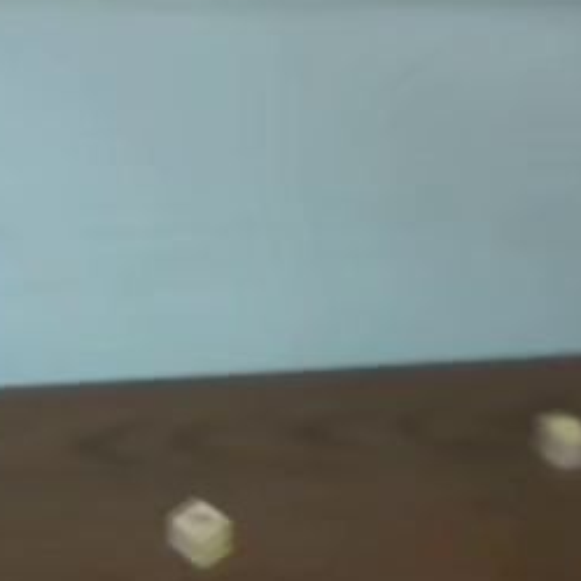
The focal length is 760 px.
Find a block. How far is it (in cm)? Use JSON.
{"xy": [199, 528], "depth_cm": 53.4}
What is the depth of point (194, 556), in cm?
53.8
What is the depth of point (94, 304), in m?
0.74
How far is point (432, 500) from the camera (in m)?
0.61
